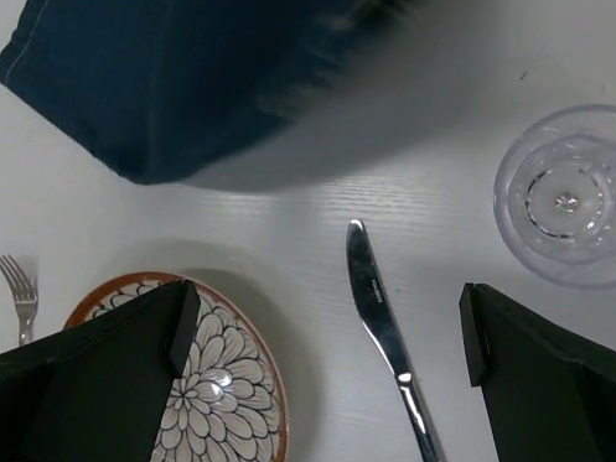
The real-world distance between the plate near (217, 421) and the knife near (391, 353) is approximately 147 millimeters.
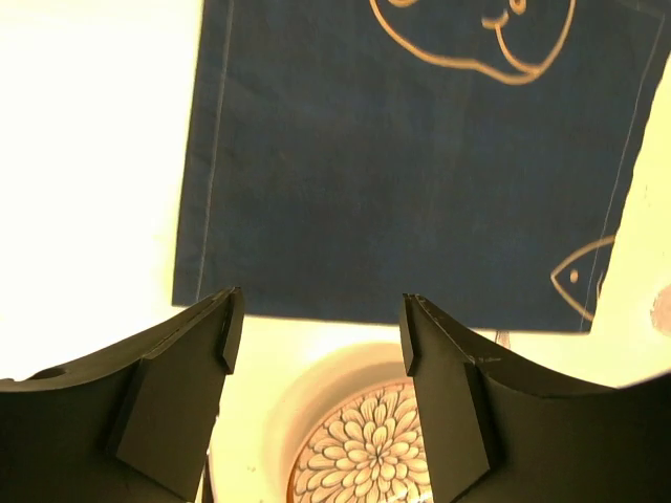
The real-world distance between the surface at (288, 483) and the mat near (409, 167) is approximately 299 millimeters.
